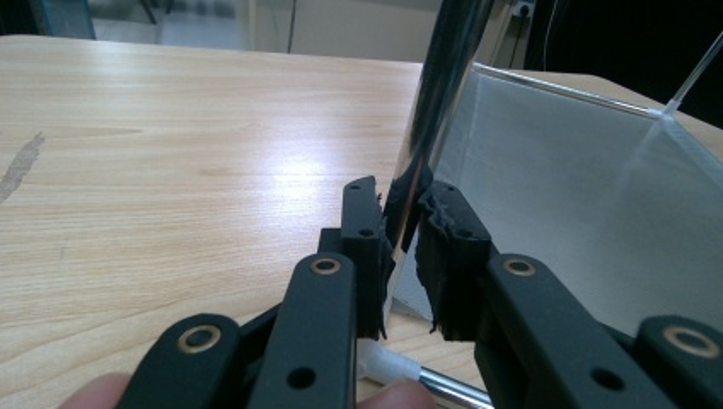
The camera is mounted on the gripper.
> Is the surface at (544, 80) more in the foreground than the surface at (345, 23)? Reply YES or NO.
YES
> How far is the liner panel near (555, 195) from me, looking through this camera? Reply in plain English.
26.9cm, roughly.
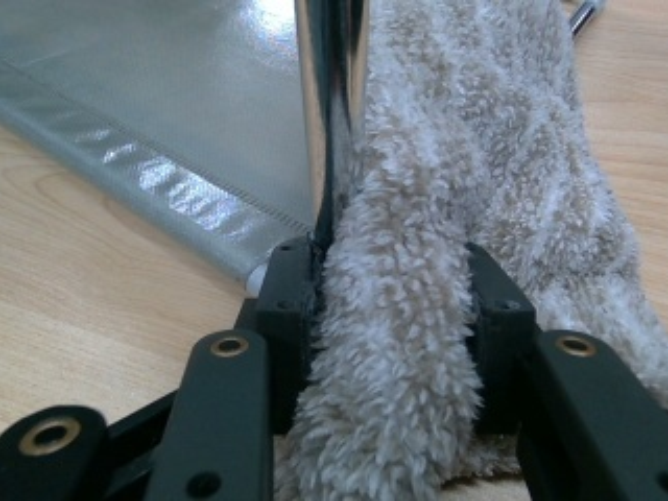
> Is the towel near (481, 157) more in the foreground than the surface at (230, 387)? Reply YES or NO.
NO
> How far is the surface at (236, 80) from me, looking through this camera? Reply in plain English.
21.4cm, roughly.
